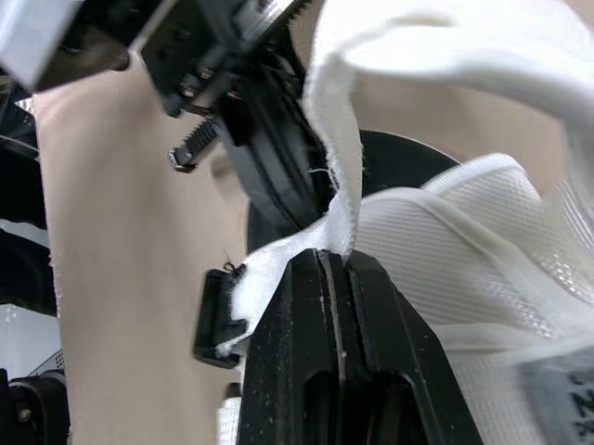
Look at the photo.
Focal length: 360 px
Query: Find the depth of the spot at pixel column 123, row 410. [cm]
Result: roughly 18.4 centimeters
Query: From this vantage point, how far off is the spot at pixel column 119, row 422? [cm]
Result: roughly 18.3 centimeters
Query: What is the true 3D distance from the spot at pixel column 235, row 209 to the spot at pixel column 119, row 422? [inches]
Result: roughly 4.9 inches
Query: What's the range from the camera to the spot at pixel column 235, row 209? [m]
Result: roughly 0.189 meters
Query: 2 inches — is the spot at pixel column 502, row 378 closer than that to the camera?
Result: no
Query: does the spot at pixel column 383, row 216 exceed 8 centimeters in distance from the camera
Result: yes
